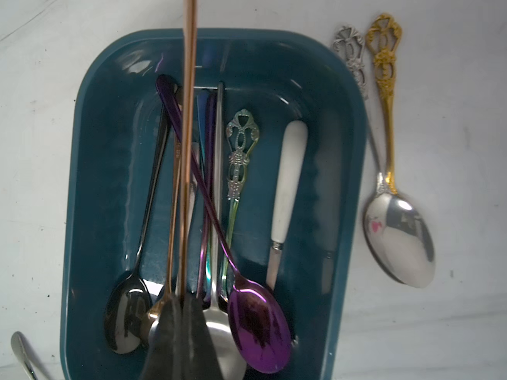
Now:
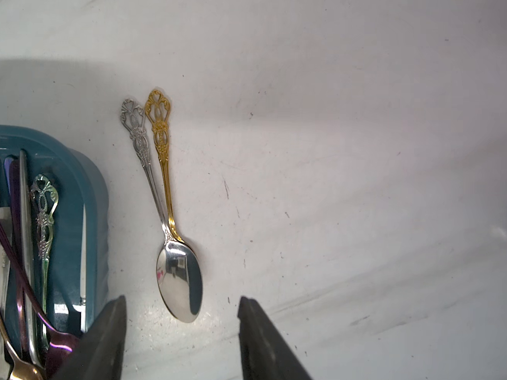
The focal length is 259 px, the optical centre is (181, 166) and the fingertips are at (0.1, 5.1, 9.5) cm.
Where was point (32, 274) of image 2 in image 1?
[220, 211]
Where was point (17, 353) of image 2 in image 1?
[194, 292]
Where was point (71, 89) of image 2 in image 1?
[275, 18]
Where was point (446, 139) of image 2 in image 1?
out of view
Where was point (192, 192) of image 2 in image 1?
[417, 138]
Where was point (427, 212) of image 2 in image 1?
out of view
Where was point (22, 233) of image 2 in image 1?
[214, 168]
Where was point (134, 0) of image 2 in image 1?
out of view
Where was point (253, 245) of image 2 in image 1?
[498, 211]
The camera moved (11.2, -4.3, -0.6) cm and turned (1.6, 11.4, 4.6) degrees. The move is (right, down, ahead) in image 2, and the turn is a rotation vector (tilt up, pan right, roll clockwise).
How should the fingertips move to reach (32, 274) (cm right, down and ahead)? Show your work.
Match in image 1: (220, 211)
Lens distortion: small
Corrected for the turn = (220, 211) rotated by (-1.6, -11.4, -4.6) degrees = (172, 217)
Shift in x = 172 - 32 = 140 px
Pixels from centre = 172 - 181 = -9 px
Depth = (focal length * move right - pixels from centre * move ahead) / shift = (259 * 11.2 - (-9) * (-0.6)) / 140 = (2900.8 - 5.4) / 140 = 2895.4 / 140 = 20.7 cm
Right of the camera ~ -12.0 cm
Down from the camera ~ 8.0 cm
From the fingertips = (right, down, depth) - fingertips = (-12.0, 8.0, 20.7) - (0.1, 5.1, 9.5) = (-12.1, 2.9, 11.2) cm
Would closing now pinch that exact spot? no
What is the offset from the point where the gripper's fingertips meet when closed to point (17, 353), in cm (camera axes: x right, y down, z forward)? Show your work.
Match in image 1: (194, 292)
Lens distortion: small
Corrected for the turn = (194, 292) rotated by (-1.6, -11.4, -4.6) degrees = (153, 302)
Shift in x = 153 - 17 = 136 px
Pixels from centre = 153 - 181 = -28 px
Depth = (focal length * move right - pixels from centre * move ahead) / shift = (259 * 11.2 - (-28) * (-0.6)) / 136 = (2900.8 - 16.8) / 136 = 2884 / 136 = 21.2 cm
Right of the camera ~ -13.4 cm
Down from the camera ~ 14.3 cm
From the fingertips = (right, down, depth) - fingertips = (-13.4, 14.3, 21.2) - (0.1, 5.1, 9.5) = (-13.5, 9.2, 11.7) cm
Would closing now pinch that exact spot? no
